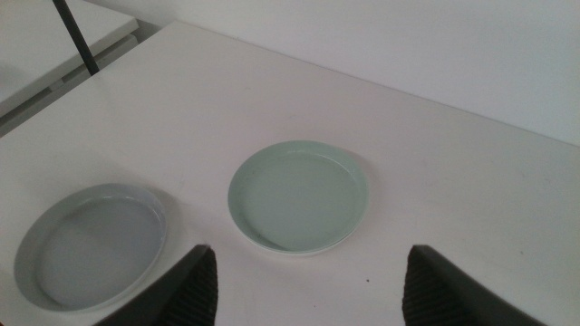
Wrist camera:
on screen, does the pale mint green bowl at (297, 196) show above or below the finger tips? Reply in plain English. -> The pale mint green bowl at (297, 196) appears above the finger tips in the image.
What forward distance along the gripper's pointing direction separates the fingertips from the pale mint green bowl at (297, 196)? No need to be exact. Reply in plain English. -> Along where the gripper points, the separation between its tips and the pale mint green bowl is 0.40 m.
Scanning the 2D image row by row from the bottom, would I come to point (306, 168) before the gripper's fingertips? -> No.
